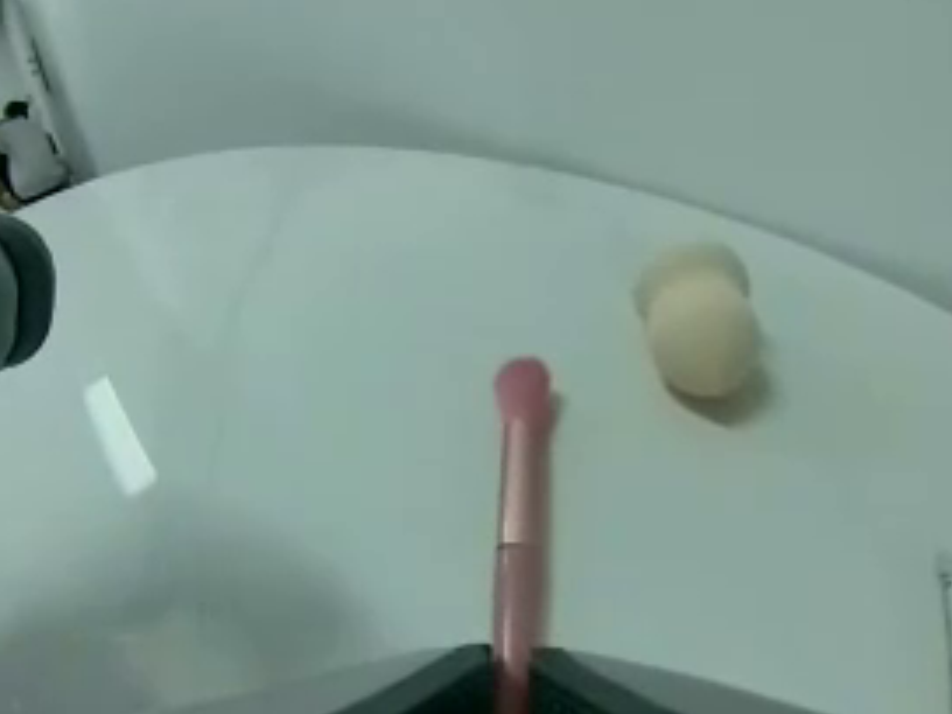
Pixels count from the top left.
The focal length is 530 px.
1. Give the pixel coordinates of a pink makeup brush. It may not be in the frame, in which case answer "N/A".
column 519, row 512
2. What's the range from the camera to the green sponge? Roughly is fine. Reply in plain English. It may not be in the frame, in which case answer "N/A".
N/A
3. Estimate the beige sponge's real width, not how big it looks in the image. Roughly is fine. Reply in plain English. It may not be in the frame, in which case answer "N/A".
Around 3 cm across.
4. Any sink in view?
no
